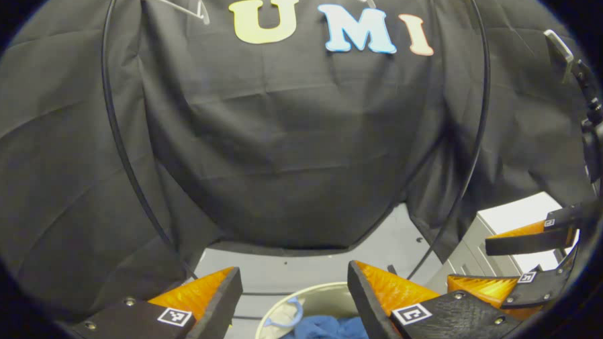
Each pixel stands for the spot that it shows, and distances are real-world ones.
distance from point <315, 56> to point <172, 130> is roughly 68.6 cm
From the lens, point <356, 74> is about 75.9 cm away.
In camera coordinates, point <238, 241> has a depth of 108.2 cm.
